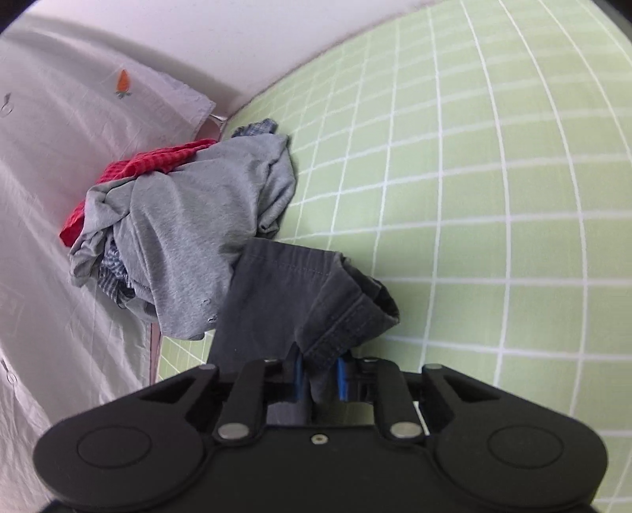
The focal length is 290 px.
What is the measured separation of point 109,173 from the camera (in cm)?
38.9

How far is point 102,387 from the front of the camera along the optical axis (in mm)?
411

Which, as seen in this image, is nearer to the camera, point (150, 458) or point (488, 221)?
point (150, 458)

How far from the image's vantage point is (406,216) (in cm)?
19.5

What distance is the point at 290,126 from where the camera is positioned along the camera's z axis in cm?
34.6

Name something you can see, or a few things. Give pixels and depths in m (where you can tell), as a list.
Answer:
- grey T-shirt (189, 236): 0.259 m
- red checked cloth (129, 170): 0.311 m
- dark trousers (300, 291)

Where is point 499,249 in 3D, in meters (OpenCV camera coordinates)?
(0.099, -0.015, 0.146)

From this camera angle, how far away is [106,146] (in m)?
0.402

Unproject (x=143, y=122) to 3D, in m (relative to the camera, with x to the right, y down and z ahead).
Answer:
(-0.351, -0.296, 0.439)

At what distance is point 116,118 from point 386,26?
1.606 ft

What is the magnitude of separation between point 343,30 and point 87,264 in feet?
1.585

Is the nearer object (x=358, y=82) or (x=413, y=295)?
(x=413, y=295)

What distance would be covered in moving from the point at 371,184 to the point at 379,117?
0.074 metres

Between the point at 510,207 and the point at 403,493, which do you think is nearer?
the point at 403,493

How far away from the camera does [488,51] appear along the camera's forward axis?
0.567ft

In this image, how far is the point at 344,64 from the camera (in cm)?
31.0

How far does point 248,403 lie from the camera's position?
0.067 m

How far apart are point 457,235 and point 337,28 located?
0.366 metres
